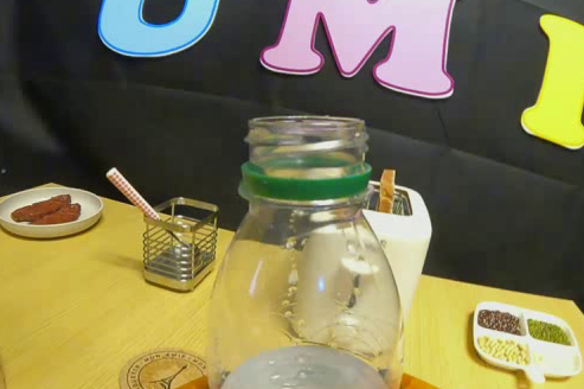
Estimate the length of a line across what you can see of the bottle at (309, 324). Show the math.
Physical span ≈ 5.2 cm
Edges: (212, 324), (400, 324)
Span in the image = 400 − 212 = 188 px
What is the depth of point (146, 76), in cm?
69.3
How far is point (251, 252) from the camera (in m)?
0.097
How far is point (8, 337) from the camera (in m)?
0.298
